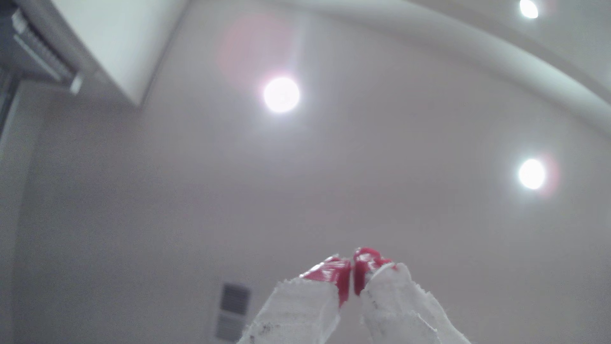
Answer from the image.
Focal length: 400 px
From where this photo was taken, how far away is the point at (77, 270) (inches)? Reply in plain English.
=> The distance from the camera to the point at (77, 270) is 31.7 inches.
what is distance of the point at (280, 142) to the camera
(in inches) Reply in plain English.
=> The camera is separated from the point at (280, 142) by 36.1 inches.
Tell me the distance from the camera to the point at (157, 193). (in inches) Reply in plain English.
=> From where the picture was taken, the point at (157, 193) is about 34.0 inches away.
I want to know how far the point at (228, 178) is from the camera. (in inches) Reply in plain English.
=> The distance from the camera to the point at (228, 178) is 35.0 inches.
Find out if the point at (190, 206) is farther than 20 inches from the camera
Return a boolean.
=> True
How much distance separates the camera from the point at (303, 260) (inches)? Reply in plain English.
=> The depth of the point at (303, 260) is 34.7 inches.
